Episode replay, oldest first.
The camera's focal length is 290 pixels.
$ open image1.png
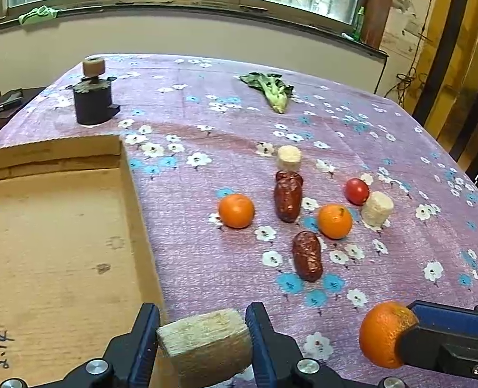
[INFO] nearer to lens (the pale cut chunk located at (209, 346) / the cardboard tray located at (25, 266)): the pale cut chunk
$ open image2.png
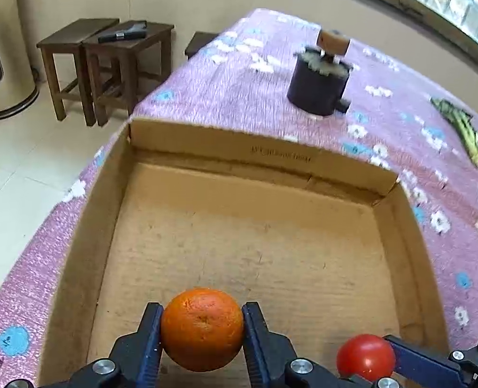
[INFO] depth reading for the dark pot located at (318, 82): 28.1 centimeters
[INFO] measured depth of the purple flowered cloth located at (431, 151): 33.4 centimeters
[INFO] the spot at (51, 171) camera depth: 111.6 centimeters
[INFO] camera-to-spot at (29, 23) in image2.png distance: 123.7 centimeters
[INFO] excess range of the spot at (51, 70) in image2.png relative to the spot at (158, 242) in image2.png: 95.0 centimeters
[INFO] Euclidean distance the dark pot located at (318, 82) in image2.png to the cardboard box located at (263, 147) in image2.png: 14.0 centimeters
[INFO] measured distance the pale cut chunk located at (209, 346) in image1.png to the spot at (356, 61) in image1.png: 161.7 centimeters
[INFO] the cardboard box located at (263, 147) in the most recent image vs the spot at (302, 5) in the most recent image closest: the cardboard box located at (263, 147) in the most recent image
